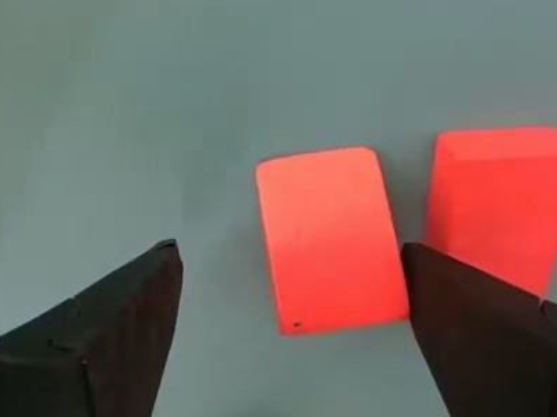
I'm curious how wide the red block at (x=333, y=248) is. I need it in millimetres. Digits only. 28
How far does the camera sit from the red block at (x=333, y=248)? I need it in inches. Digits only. 3.9
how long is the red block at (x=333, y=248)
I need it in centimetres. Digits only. 4.0
